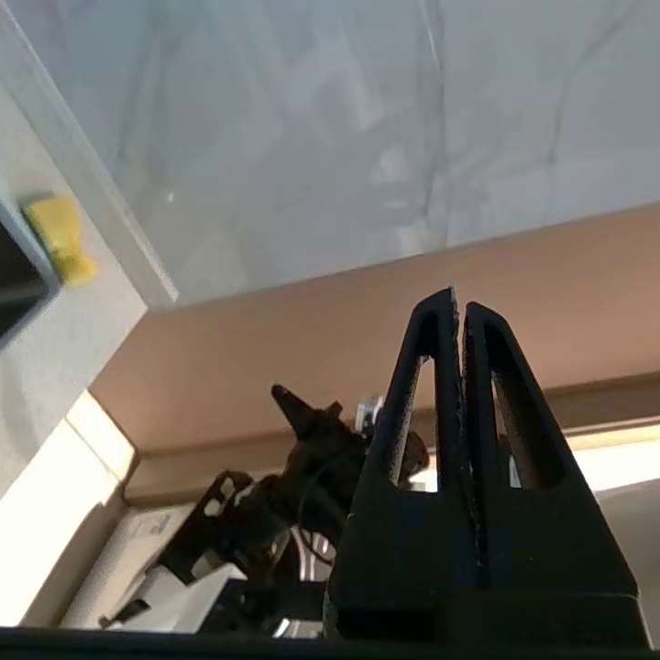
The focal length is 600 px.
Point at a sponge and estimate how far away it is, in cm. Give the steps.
Pixel: (60, 239)
Edge pixels: (43, 198), (89, 280)
Size in the image = √((89 − 43)² + (280 − 198)²) = 94 px
True size ≈ 10.5 cm
Distance from the camera = focal length × true size ÷ size in the image = 600 × 10.5 ÷ 94 = 67.0 cm
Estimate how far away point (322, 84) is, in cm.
64.5
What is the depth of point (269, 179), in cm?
71.0
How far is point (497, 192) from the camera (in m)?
0.676
